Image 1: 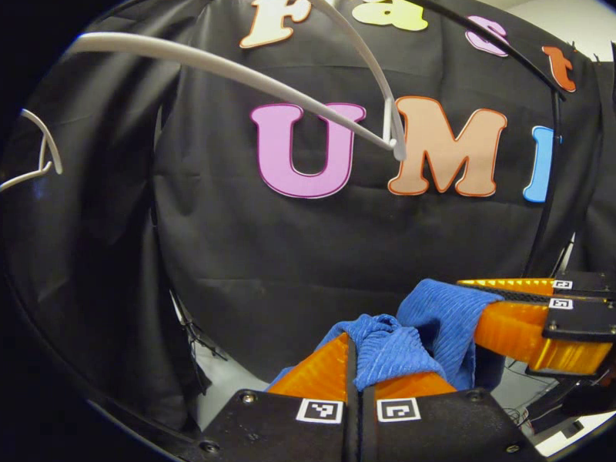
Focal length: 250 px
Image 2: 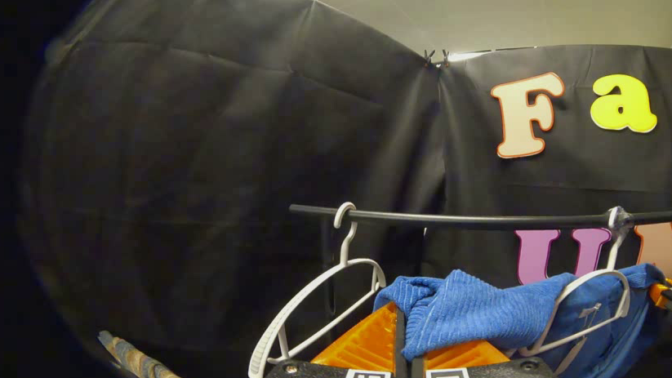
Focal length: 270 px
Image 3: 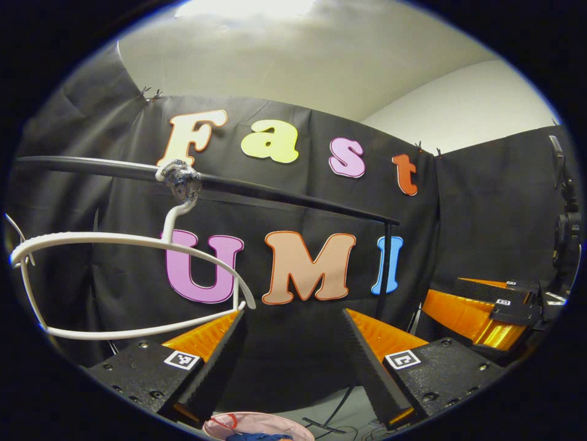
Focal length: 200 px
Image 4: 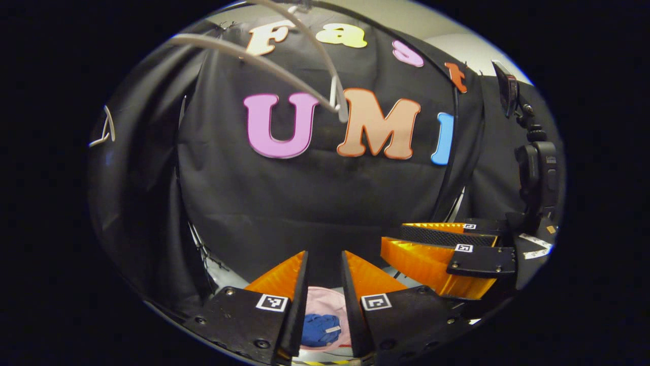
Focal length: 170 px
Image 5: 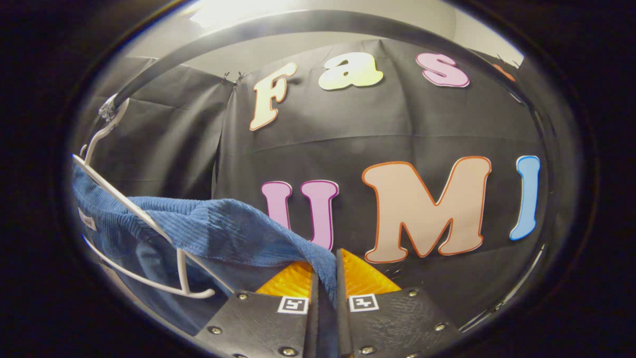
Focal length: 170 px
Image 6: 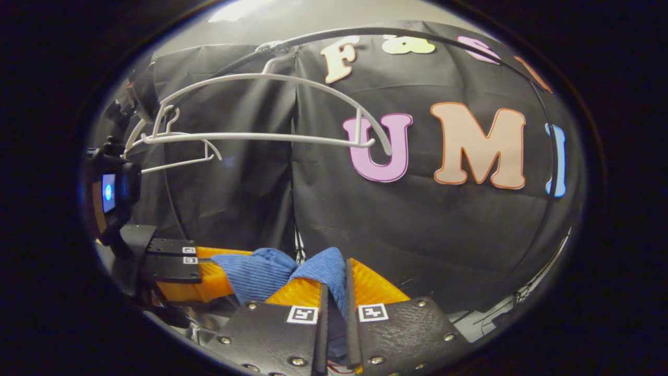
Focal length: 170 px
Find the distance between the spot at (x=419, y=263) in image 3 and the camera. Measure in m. 0.683 m
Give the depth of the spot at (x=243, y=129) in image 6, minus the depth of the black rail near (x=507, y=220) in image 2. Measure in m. 0.363 m
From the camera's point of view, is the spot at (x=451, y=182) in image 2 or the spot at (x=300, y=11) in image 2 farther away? the spot at (x=451, y=182) in image 2
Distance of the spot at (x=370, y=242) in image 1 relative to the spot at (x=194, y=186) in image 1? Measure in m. 0.552 m
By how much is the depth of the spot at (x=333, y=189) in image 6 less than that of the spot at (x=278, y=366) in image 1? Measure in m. 0.136 m
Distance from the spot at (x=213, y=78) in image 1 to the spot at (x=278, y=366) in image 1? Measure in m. 1.210 m
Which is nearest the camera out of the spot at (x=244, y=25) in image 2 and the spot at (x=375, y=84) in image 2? the spot at (x=244, y=25) in image 2
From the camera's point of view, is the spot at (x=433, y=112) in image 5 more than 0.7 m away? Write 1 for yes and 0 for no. 0
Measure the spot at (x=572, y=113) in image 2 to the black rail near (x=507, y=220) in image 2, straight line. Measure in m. 0.684 m
